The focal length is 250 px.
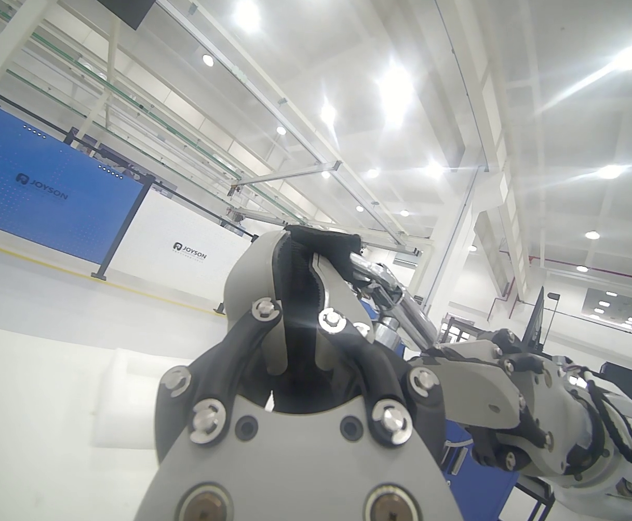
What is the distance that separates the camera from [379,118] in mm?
4244

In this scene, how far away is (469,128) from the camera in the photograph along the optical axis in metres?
3.970

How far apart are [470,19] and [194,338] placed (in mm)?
4556

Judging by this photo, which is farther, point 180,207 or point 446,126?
point 446,126

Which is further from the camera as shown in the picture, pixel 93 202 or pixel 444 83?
pixel 444 83

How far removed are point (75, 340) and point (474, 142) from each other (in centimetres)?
554.8

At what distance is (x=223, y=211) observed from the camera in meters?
6.613

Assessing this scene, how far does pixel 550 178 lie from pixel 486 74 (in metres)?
2.390

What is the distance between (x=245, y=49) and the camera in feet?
12.246

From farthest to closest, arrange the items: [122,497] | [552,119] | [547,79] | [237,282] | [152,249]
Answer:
[552,119] → [547,79] → [152,249] → [122,497] → [237,282]

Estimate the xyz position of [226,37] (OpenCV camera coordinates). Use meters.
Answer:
(-1.297, -3.246, 3.331)

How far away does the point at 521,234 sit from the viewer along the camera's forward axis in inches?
228.64

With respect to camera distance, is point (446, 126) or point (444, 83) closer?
point (444, 83)

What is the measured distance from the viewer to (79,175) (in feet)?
6.868

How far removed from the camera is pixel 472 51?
9.138 ft

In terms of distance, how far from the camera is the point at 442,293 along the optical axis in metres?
4.586

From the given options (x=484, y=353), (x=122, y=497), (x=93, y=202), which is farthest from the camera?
(x=93, y=202)

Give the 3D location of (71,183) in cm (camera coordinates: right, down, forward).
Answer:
(-227.4, -71.6, 207.0)

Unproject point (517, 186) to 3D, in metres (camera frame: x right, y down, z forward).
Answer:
(3.830, -1.402, 4.705)

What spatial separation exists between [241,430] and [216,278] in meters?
3.355

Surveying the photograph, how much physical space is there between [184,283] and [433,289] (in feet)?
13.359

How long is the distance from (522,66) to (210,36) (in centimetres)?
430.4

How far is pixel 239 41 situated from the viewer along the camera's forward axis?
363.2cm
